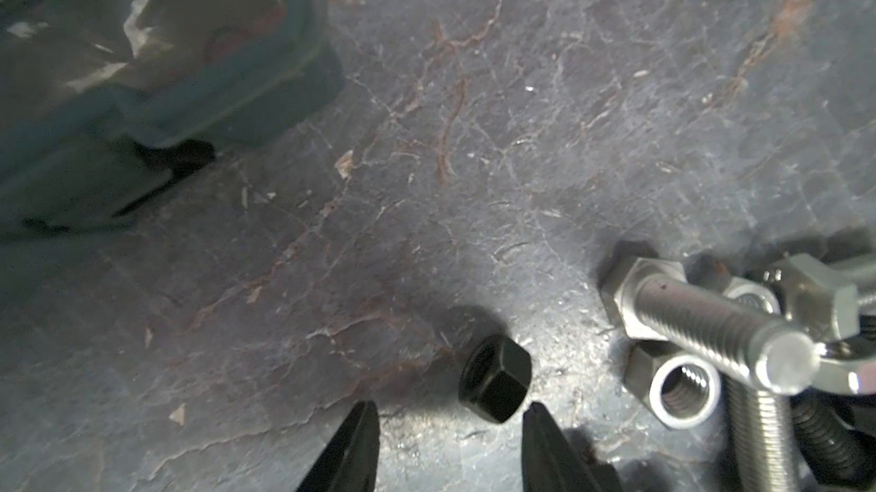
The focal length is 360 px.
Edge to edge, the black hex nut seen at (493,384) spans 20 mm.
The dark organizer box seen at (123,53) is at a depth of 98 mm.
Taking depth into account, the black hex nut seen at (493,384) and the silver screw seen at (702,318) are 56 mm apart.
From where the picture was taken, the silver nut seen at (684,390) is about 118 mm away.
